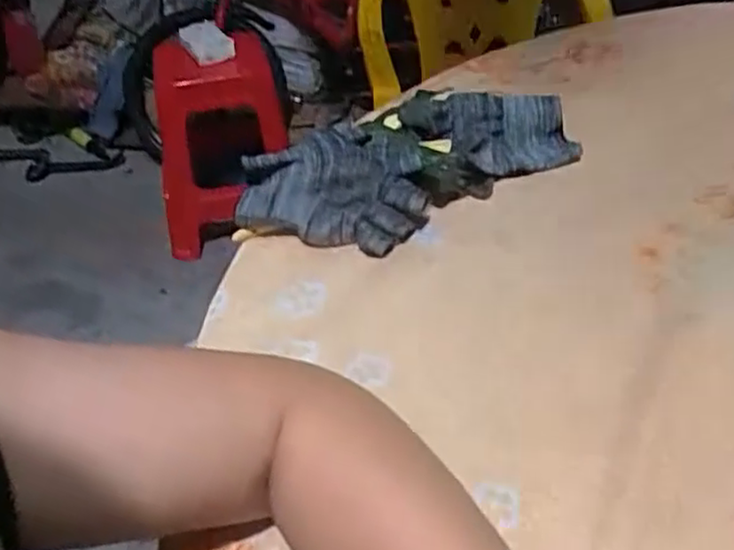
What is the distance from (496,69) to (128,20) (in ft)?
3.97

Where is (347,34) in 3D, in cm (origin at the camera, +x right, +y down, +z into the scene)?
(-4.6, -57.8, 167.0)

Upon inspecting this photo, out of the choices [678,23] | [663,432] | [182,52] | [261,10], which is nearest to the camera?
[663,432]

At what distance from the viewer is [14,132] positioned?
186.1 centimetres

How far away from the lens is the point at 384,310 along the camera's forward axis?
0.48 meters

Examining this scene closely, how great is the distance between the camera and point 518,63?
2.454ft

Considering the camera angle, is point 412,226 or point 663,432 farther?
point 412,226

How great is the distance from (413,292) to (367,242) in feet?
0.18

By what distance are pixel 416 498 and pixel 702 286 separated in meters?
0.29

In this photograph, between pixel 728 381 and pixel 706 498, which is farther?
pixel 728 381

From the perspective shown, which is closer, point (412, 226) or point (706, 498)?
point (706, 498)

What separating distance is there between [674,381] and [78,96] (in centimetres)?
176.0

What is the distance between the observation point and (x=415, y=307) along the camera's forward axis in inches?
18.68

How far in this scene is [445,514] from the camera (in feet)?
0.94

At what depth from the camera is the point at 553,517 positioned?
0.35m

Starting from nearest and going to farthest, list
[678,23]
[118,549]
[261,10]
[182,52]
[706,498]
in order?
[706,498], [118,549], [678,23], [182,52], [261,10]

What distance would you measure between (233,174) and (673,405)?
50.79 inches

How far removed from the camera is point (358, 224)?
0.51m

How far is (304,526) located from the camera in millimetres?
301

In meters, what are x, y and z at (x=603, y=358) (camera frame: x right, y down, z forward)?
(0.148, 0.053, 0.437)

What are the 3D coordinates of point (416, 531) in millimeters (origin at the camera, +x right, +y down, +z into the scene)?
(20, 104, 282)

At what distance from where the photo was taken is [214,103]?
1509mm

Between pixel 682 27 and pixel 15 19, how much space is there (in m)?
1.56
